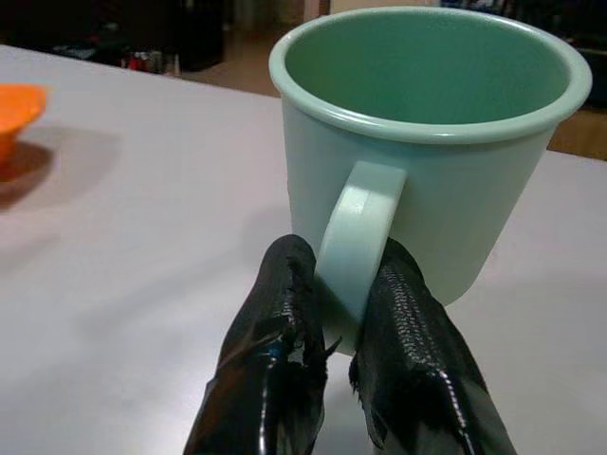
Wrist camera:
The green mug at (432, 141) from the spot at (119, 280), distance? Report lengths in inches.

approximately 9.3 in

Roughly how much farther back than the green mug at (432, 141) is the spot at (80, 163)? Report lengths in inches.

approximately 12.0 in

Depth of the spot at (143, 414) from the viewer? Report lengths in inches.

approximately 7.2 in

How far is the spot at (526, 140) from the spot at (304, 33)? Report lengths in inches.

approximately 3.0 in

Tell me how far it is between the spot at (89, 382) and the spot at (143, 414). Report lengths in inches.

approximately 1.4 in

